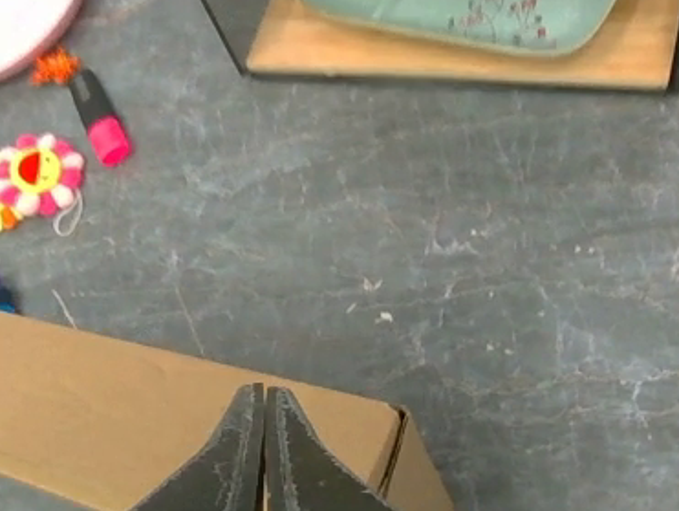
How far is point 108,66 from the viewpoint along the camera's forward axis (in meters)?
0.604

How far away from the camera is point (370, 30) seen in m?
0.520

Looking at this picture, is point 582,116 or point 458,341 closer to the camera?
point 458,341

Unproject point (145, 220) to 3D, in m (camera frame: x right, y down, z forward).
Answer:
(-0.144, -0.026, 0.522)

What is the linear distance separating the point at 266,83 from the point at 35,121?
0.211 meters

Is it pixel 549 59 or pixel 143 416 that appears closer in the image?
pixel 143 416

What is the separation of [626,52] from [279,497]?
1.443 feet

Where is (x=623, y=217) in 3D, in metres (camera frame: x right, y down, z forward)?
(0.163, -0.021, 0.430)

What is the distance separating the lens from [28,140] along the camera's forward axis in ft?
1.836

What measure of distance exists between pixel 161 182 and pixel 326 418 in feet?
1.151

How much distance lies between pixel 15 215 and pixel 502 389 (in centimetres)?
39.2

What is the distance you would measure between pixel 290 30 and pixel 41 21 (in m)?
0.261

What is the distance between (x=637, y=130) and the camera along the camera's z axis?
1.478 feet

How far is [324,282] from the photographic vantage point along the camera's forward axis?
461 millimetres

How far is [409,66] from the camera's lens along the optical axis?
500mm

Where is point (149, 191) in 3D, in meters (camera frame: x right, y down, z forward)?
(-0.144, -0.048, 0.533)

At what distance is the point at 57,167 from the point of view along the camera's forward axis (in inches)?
21.60

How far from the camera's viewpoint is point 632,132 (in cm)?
45.2

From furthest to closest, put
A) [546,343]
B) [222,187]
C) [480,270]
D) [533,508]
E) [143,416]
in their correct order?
[222,187] → [480,270] → [546,343] → [533,508] → [143,416]

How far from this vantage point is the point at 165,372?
24.9cm

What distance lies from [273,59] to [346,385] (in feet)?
0.832

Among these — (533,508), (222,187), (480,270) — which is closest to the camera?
(533,508)

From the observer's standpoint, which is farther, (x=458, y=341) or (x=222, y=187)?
(x=222, y=187)
